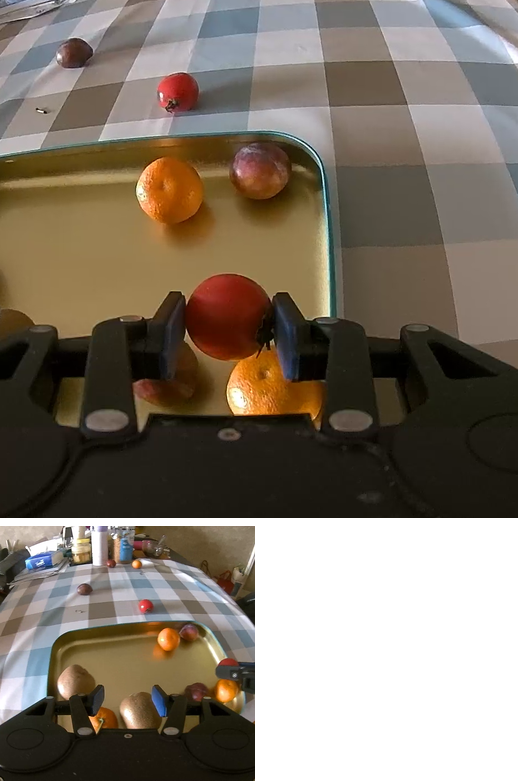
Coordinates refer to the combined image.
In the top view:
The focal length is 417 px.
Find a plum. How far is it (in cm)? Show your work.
Location: (260, 171)
Edge pixels: (229, 171), (291, 171)
Span in pixels = 291 − 229 = 62 px
True span ≈ 3.8 cm
Depth = focal length × true span ÷ span in pixels = 417 × 3.8 ÷ 62 = 25.6 cm
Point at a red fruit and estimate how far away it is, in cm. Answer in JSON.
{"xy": [229, 326], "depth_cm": 12.7}
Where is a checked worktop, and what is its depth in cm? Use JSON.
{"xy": [416, 114], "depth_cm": 29.4}
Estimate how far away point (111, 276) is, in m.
0.250
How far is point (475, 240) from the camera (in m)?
0.221
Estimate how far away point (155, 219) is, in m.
0.270
